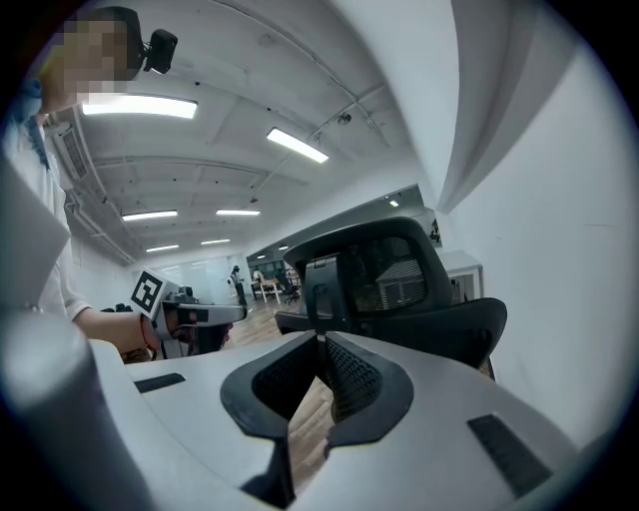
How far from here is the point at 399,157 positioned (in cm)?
279.5

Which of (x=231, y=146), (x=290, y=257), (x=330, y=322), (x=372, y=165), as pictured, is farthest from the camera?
(x=372, y=165)

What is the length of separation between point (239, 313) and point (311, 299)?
0.414ft

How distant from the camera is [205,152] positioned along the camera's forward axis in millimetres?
2091

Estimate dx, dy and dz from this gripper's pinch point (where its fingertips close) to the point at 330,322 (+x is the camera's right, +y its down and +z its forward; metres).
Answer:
(0.023, 0.043, 0.096)

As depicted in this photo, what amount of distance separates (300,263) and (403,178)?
3586 mm

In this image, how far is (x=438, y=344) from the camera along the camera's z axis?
0.532 ft

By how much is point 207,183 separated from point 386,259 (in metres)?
4.665

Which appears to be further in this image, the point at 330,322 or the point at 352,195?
the point at 352,195

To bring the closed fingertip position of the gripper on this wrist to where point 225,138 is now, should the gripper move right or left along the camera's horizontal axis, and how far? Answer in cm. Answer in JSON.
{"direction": "left", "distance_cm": 164.0}

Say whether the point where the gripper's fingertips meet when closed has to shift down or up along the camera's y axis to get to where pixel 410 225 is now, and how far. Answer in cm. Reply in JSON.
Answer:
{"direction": "up", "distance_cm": 9.7}

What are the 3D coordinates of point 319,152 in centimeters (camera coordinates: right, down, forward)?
(-1.4, -178.1, 230.7)

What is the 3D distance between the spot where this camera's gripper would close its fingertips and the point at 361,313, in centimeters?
15.9

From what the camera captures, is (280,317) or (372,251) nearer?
(372,251)

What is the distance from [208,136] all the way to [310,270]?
3152mm

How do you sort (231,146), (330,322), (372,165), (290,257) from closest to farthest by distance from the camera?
1. (330,322)
2. (290,257)
3. (231,146)
4. (372,165)

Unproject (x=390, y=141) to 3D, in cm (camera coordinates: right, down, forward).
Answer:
(153.8, -247.6, 263.2)

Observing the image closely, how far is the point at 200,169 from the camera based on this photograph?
2613mm

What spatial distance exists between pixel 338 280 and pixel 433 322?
14.3 cm

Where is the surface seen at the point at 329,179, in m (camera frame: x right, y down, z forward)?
(0.290, -2.173, 4.022)

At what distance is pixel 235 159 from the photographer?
102.70 inches

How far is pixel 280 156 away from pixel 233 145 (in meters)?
1.056

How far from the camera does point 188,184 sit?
290.8cm

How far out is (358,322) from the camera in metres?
0.207

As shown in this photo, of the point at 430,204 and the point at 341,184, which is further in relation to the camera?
the point at 341,184

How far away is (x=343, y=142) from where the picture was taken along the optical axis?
8.898 feet

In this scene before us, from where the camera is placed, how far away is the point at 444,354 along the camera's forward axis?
0.160 m
